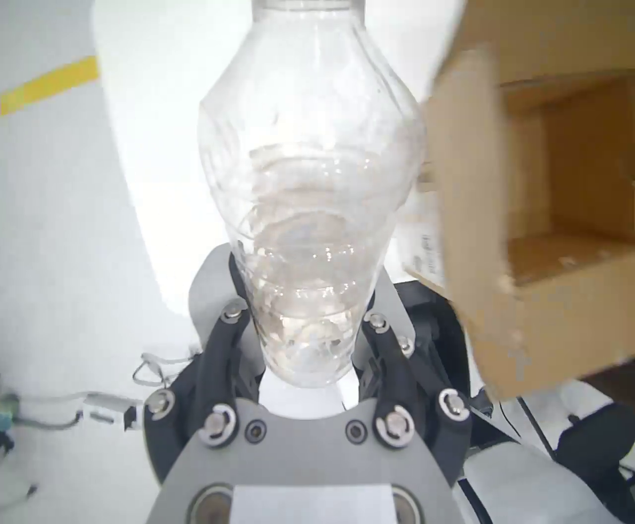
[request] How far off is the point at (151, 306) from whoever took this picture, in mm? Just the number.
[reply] 1105
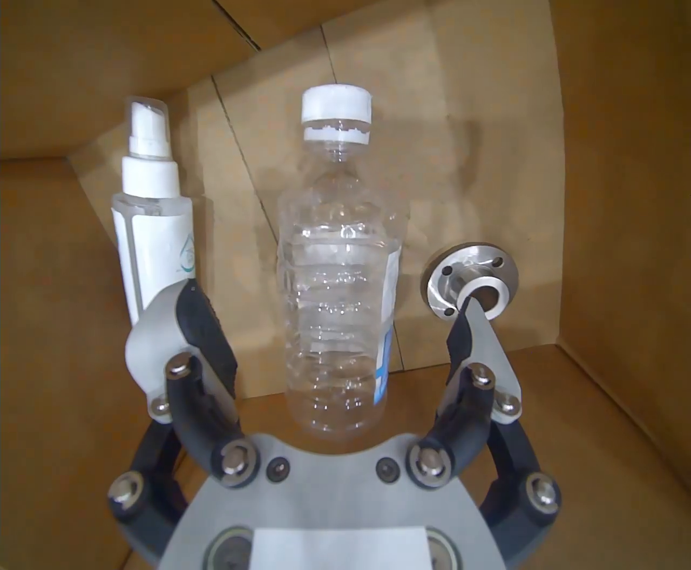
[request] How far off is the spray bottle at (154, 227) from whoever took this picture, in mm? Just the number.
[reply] 132
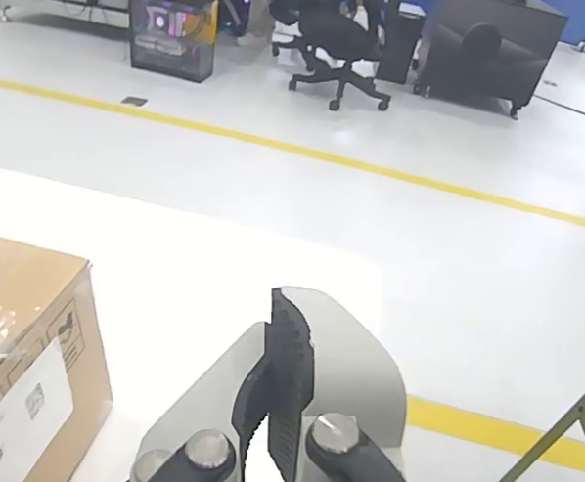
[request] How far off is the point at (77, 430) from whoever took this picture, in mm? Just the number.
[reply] 339
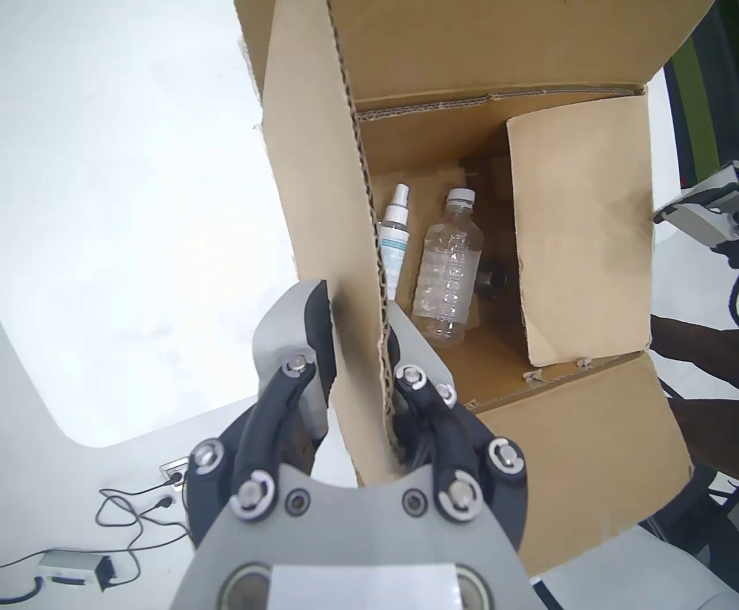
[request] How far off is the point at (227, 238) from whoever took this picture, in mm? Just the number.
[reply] 318
